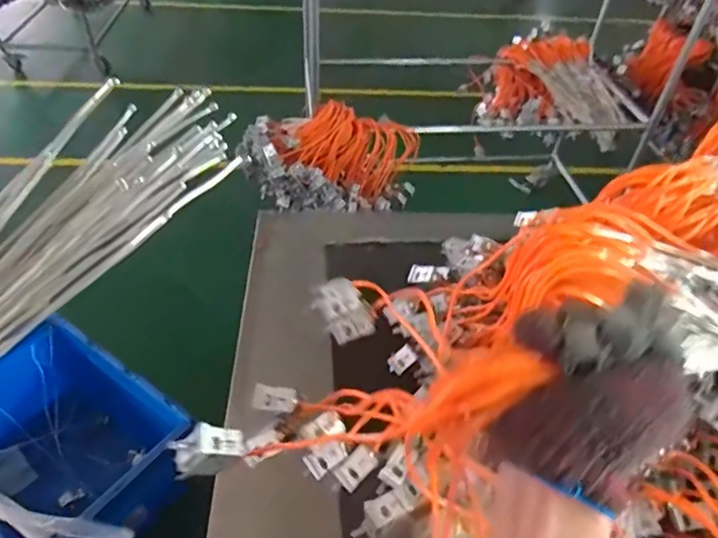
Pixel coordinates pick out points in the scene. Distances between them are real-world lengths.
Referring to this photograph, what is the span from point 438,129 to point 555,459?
1510 millimetres

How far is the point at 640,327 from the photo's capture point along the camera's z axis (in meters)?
0.303

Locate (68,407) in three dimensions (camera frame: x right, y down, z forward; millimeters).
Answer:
(-731, 348, 1339)

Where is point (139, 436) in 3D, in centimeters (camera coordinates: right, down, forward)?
(-59.1, 45.3, 143.5)

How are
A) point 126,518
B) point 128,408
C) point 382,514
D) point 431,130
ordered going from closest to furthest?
1. point 382,514
2. point 126,518
3. point 128,408
4. point 431,130

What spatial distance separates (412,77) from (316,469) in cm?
173.3

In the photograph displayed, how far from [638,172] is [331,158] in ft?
3.259

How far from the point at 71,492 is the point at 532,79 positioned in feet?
6.494

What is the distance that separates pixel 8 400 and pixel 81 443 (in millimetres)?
217

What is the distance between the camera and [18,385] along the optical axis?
1256 millimetres

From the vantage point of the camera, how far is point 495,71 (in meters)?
2.012

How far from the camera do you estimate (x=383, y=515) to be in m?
0.464

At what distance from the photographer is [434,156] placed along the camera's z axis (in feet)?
6.816

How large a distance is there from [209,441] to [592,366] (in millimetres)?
291

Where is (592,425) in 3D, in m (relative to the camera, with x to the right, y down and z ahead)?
(0.123, 0.083, 0.281)

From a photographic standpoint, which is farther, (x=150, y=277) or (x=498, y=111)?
(x=498, y=111)

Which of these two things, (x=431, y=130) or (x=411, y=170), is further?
(x=411, y=170)

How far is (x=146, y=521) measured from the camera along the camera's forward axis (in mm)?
1136

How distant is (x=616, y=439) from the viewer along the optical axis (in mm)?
277

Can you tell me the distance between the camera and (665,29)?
2204 millimetres

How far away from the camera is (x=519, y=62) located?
2000 mm

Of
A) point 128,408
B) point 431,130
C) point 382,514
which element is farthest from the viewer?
point 431,130

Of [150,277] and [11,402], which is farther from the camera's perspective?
[150,277]
